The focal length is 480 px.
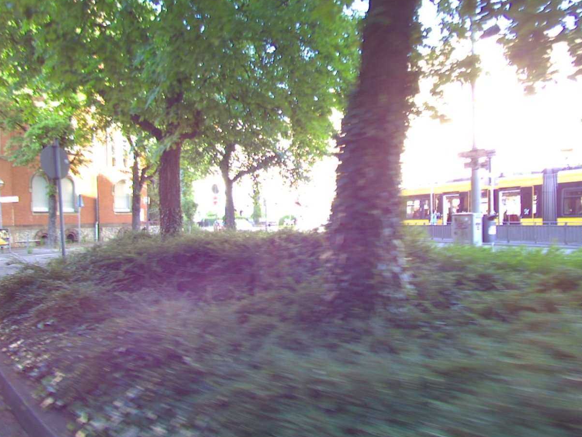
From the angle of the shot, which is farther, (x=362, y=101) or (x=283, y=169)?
(x=283, y=169)

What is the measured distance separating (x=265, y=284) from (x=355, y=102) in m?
2.51

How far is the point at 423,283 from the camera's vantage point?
4.79 m

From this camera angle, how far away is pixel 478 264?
5914 millimetres

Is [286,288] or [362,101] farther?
[286,288]

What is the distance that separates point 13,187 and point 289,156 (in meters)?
18.1

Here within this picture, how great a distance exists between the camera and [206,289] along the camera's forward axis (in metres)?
6.66

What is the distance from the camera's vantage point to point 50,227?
28.3 meters

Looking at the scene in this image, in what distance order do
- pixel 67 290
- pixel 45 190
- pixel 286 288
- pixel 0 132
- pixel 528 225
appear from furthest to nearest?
pixel 45 190
pixel 0 132
pixel 528 225
pixel 286 288
pixel 67 290

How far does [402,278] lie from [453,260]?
2.40m

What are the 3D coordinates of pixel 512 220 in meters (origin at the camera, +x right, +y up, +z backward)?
(12.34, -0.13, -26.43)

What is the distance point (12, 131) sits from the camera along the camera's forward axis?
24693 mm

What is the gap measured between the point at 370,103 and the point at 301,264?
3.15 meters

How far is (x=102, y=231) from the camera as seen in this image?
35.4 meters

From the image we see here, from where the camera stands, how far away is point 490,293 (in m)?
5.34

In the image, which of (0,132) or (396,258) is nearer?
(396,258)

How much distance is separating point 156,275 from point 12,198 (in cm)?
2223

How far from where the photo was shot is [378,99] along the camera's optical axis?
4.33m

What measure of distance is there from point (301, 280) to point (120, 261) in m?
2.51

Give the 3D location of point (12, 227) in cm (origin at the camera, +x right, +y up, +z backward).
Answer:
(-1654, -52, -2935)

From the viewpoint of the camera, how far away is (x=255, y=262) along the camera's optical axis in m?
6.54

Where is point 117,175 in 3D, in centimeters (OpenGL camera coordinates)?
(-1295, 314, -3677)

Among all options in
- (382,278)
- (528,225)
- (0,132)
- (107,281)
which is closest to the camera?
(382,278)
